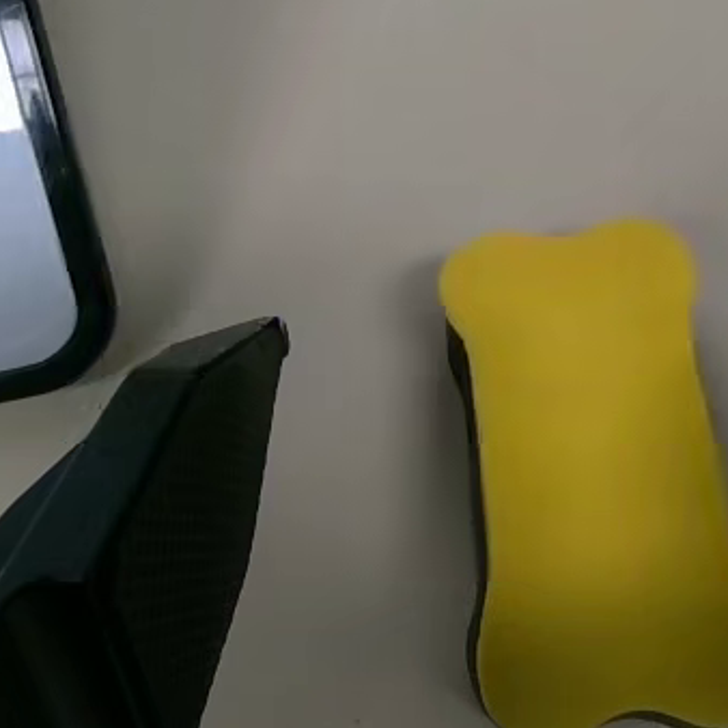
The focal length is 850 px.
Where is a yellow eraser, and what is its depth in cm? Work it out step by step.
Position in the image: (621, 606)
Endpoints: (579, 236), (628, 713)
Size in pixels = sqrt((628 - 579)^2 + (713 - 236)^2) = 480 px
Physical size: about 6.2 cm
Distance from the camera = focal length * physical size / size in pixels = 850 * 6.2 / 480 = 11.0 cm
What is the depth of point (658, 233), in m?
0.12
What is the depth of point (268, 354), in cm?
9.6
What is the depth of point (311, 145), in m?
0.14
